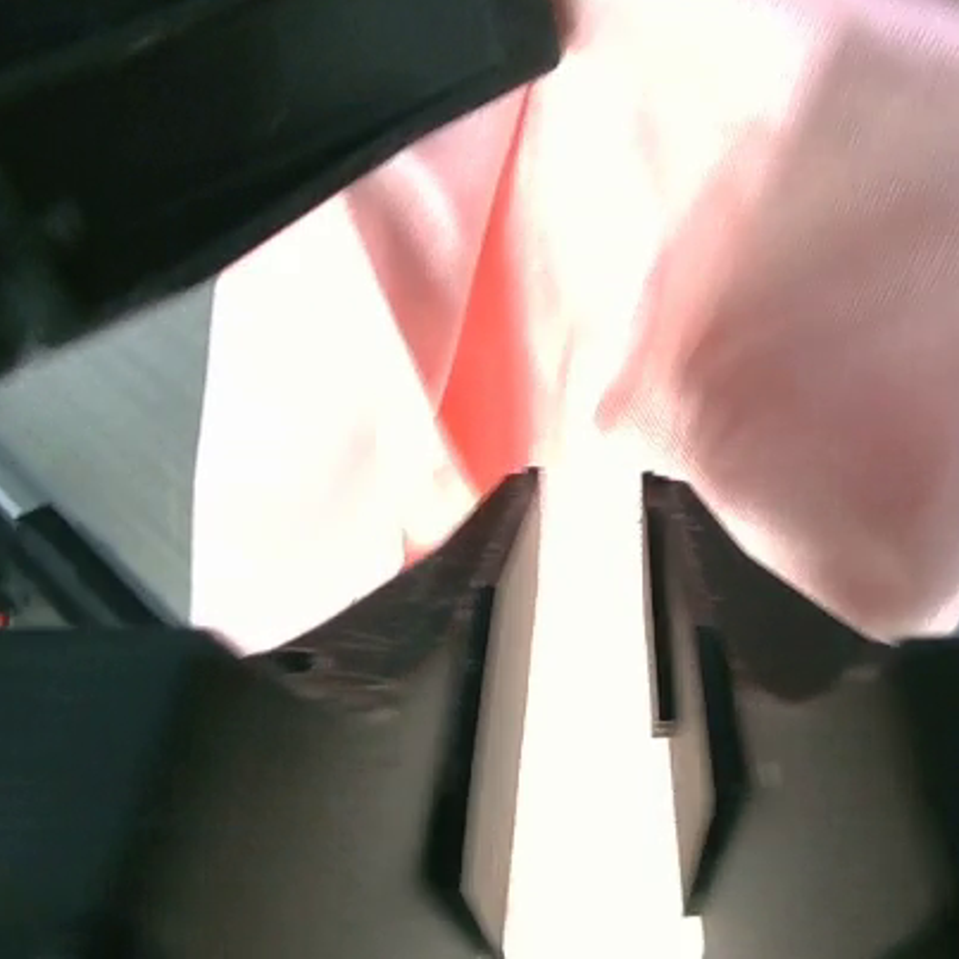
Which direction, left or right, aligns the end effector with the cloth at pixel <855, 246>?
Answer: right
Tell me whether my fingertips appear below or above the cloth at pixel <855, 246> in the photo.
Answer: In the photo, the fingertips are below the cloth at pixel <855, 246>.
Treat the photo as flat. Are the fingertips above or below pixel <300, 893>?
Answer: In the photo, the fingertips are above pixel <300, 893>.
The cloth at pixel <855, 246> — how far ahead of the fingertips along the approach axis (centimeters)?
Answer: 1.4 cm more.
